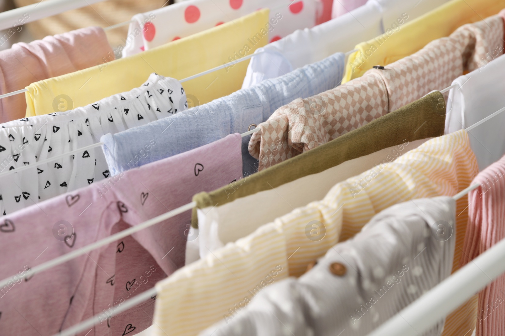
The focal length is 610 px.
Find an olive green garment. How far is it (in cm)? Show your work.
Location: (339, 149)
Edge pixels: (193, 210), (444, 109)
Size in pixels = sqrt((444 - 193)^2 + (210 - 109)^2) = 271 px
Real size ≈ 23.6 cm
Distance from the camera = focal length * real size / size in pixels = 610 * 23.6 / 271 = 53.1 cm
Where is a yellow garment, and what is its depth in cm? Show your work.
Location: (165, 65)
Edge pixels: (27, 101), (266, 41)
Size in pixels = sqrt((266 - 27)^2 + (101 - 41)^2) = 246 px
Real size ≈ 27.5 cm
Distance from the camera = focal length * real size / size in pixels = 610 * 27.5 / 246 = 68.2 cm
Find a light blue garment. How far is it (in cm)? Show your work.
Location: (219, 119)
Edge pixels: (108, 161), (342, 70)
Size in pixels = sqrt((342 - 108)^2 + (161 - 70)^2) = 251 px
Real size ≈ 23.0 cm
Distance from the camera = focal length * real size / size in pixels = 610 * 23.0 / 251 = 55.9 cm
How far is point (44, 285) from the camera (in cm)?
46.9
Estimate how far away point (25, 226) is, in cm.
45.4
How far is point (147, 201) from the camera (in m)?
0.496
